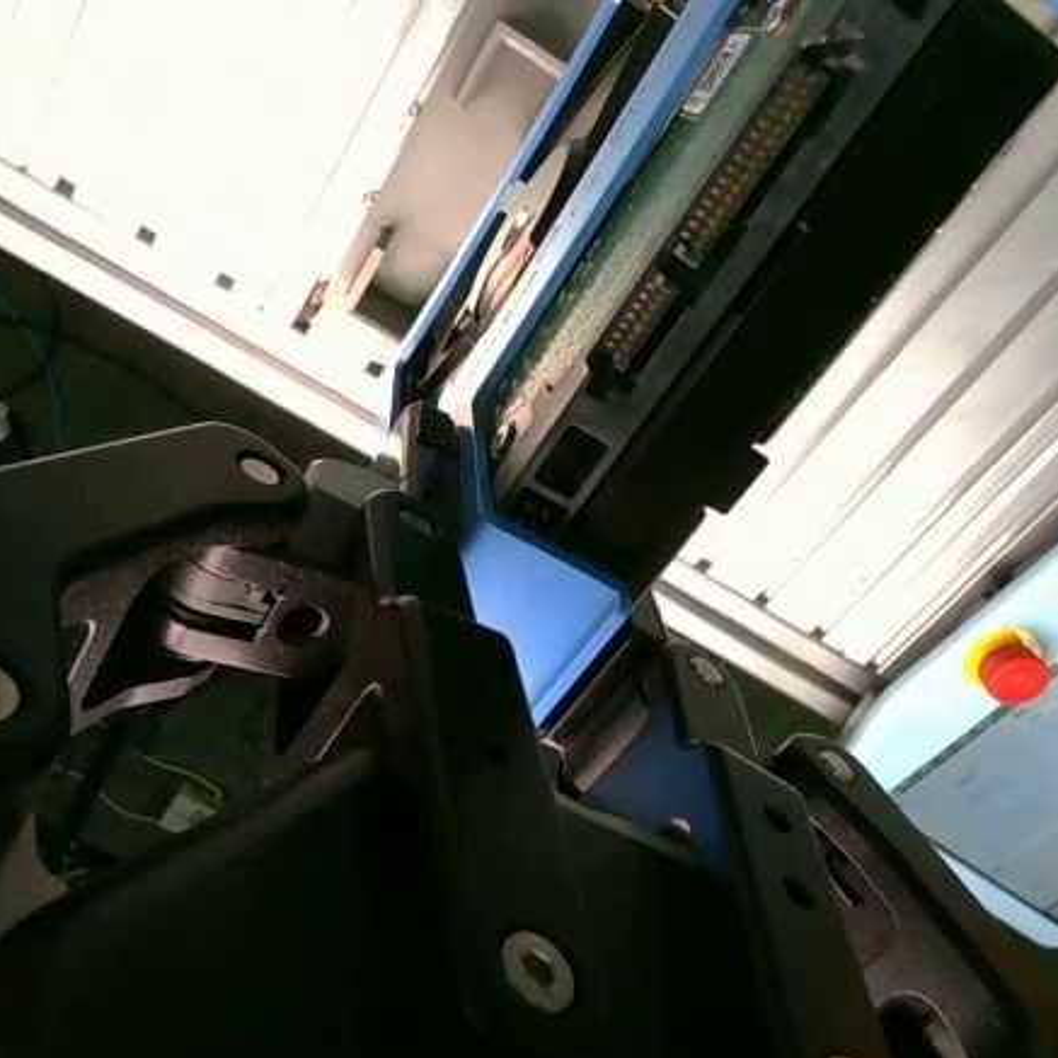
Query: What width must the gripper clear to close on the red button? A rough figure will do.
Result: 3 cm
